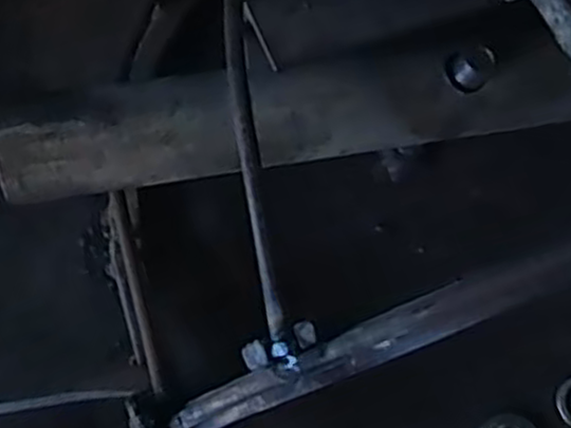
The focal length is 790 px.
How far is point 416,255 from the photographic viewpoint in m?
0.295

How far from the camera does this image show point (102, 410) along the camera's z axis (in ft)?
0.827

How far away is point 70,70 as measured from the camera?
0.291m

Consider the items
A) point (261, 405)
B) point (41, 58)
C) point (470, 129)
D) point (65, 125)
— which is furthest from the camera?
point (41, 58)

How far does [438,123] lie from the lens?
252 millimetres

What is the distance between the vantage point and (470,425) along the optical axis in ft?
0.907

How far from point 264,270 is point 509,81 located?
11.3 cm

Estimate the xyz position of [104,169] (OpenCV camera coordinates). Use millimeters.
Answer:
(-53, -13, 230)

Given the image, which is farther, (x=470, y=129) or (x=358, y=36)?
(x=470, y=129)

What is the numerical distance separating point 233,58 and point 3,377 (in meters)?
0.129

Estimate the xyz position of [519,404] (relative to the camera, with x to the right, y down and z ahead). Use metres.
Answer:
(0.083, 0.068, 0.282)

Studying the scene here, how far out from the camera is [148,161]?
23.2 centimetres

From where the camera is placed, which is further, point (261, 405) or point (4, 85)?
point (4, 85)

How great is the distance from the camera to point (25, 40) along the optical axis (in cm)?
29.3

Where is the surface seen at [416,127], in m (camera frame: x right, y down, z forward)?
(0.041, -0.027, 0.249)

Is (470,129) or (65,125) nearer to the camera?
(65,125)

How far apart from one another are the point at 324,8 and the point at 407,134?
0.058 metres

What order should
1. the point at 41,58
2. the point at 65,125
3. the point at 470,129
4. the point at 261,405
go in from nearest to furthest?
the point at 261,405 < the point at 65,125 < the point at 470,129 < the point at 41,58

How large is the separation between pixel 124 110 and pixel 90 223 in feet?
0.195

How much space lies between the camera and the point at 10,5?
29.8cm

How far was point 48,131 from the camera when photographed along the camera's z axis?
224 mm

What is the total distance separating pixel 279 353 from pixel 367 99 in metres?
0.089

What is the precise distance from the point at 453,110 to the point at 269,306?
101mm
